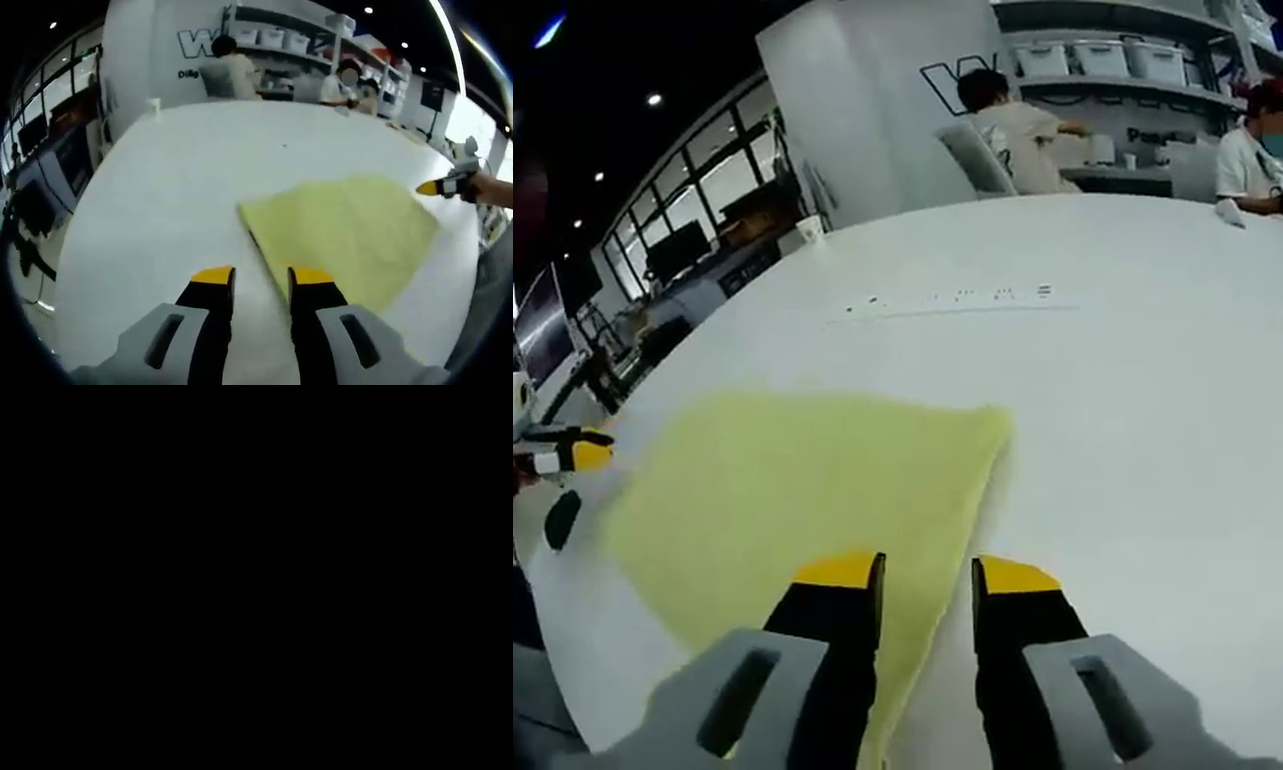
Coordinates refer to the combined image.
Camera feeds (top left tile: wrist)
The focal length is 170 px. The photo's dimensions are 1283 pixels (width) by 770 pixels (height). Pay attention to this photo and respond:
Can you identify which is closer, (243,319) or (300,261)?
(243,319)

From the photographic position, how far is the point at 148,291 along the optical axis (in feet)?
0.430

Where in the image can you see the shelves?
(289, 36)

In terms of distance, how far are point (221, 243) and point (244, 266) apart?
40 millimetres

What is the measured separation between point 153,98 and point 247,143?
2300 mm

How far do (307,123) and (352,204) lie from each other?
0.447 m

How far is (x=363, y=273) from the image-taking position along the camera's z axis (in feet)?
0.536

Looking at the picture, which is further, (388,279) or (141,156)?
(141,156)

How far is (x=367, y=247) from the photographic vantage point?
0.192m

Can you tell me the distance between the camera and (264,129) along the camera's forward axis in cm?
48.6

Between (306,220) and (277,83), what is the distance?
2599 millimetres

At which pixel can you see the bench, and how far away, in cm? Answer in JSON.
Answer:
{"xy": [160, 185], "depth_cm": 26.0}

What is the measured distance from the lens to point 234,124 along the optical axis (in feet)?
1.672

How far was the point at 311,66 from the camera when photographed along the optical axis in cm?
228.1

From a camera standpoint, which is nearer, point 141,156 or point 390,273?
point 390,273

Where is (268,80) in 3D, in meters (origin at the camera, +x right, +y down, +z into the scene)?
(0.141, -1.757, 2.269)

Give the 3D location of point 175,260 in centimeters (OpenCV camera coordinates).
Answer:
(-9.5, 7.8, 16.6)

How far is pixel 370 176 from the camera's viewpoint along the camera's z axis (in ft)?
1.114

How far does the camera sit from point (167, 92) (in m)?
1.814
